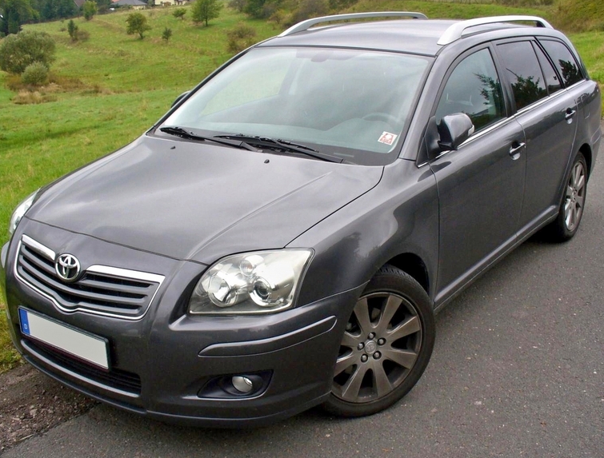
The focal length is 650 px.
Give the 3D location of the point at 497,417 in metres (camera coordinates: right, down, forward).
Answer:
(0.90, 0.87, 3.00)

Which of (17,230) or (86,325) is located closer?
(86,325)

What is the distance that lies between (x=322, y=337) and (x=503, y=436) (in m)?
0.96

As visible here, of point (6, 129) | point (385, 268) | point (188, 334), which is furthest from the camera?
point (6, 129)

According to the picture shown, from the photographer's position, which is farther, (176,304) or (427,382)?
(427,382)

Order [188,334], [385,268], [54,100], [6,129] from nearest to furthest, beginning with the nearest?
[188,334] → [385,268] → [6,129] → [54,100]

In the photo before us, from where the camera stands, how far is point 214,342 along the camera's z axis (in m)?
2.45

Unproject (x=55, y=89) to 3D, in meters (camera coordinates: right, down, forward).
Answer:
(-20.69, -11.76, 54.79)

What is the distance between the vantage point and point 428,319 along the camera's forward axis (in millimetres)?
3129

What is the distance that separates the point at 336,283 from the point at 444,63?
162cm

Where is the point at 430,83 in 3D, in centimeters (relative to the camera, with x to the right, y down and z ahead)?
(69, -78, 349)

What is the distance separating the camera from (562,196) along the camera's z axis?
16.1 ft

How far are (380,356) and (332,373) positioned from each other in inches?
13.6

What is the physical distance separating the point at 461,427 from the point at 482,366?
0.58 meters

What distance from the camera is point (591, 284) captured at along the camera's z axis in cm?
446

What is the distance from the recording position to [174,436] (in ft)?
9.39

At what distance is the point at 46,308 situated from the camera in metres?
2.71

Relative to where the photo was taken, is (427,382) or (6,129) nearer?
(427,382)

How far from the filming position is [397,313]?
3066 mm

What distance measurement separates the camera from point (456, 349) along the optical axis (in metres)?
3.61

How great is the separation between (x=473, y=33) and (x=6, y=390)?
10.8 ft

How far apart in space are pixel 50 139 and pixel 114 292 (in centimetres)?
2285

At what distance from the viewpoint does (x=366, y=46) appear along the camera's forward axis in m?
3.91
